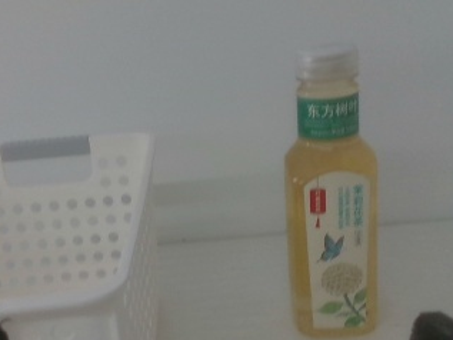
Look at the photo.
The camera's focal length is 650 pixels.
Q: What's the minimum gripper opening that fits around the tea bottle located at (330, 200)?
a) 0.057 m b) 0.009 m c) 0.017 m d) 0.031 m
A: a)
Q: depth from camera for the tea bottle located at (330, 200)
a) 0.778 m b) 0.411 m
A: b)
